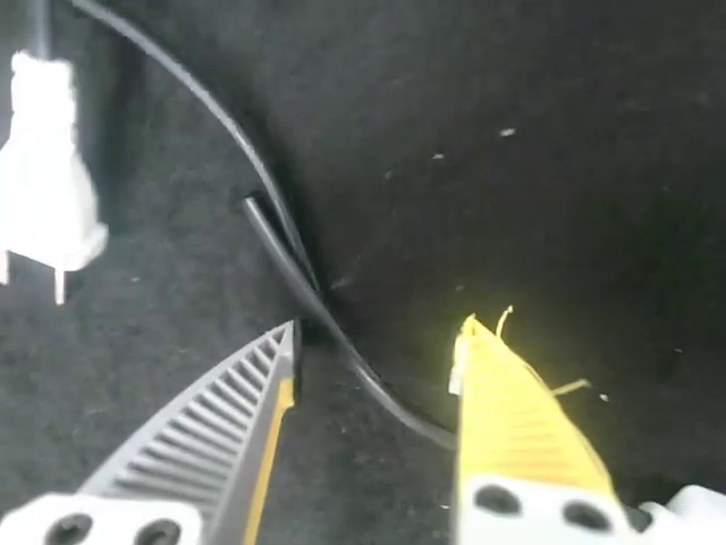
[INFO] pixel x=99, y=491 depth value (millimeters): 77
[INFO] dist pixel x=611, y=464 to the white two-prong plug at x=44, y=193 (millimeters): 143
[INFO] Distance (pixel x=99, y=491, pixel x=526, y=158) (millimeters): 98
[INFO] the white two-prong plug at x=44, y=193 distance from viewpoint (millimeters): 97
[INFO] Euclidean pixel x=318, y=391–pixel x=305, y=270 (millimeters): 31
